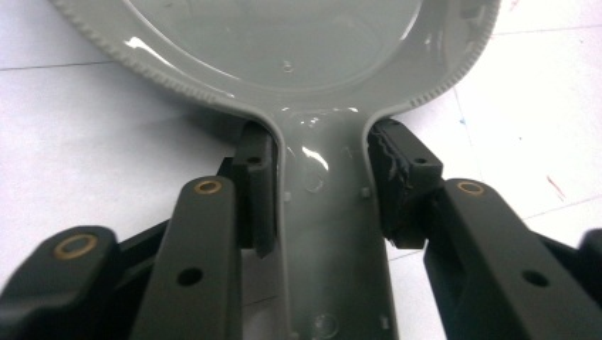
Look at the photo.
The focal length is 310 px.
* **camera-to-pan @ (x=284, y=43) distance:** 0.121 meters
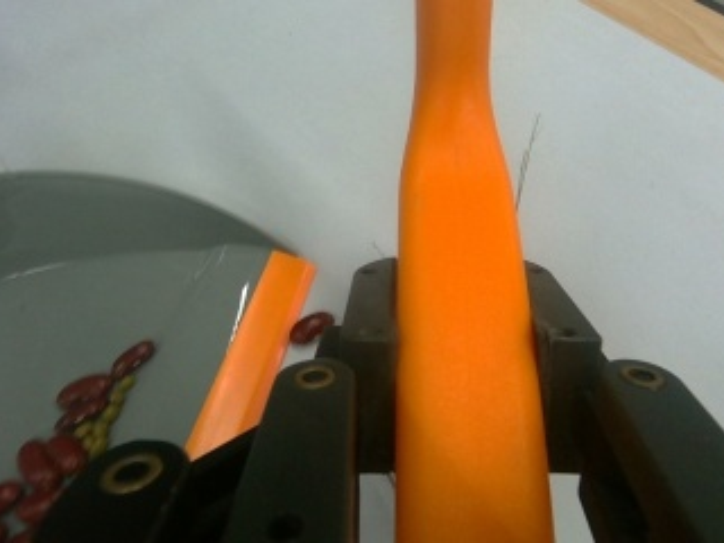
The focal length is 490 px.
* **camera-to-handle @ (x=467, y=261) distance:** 0.088 meters
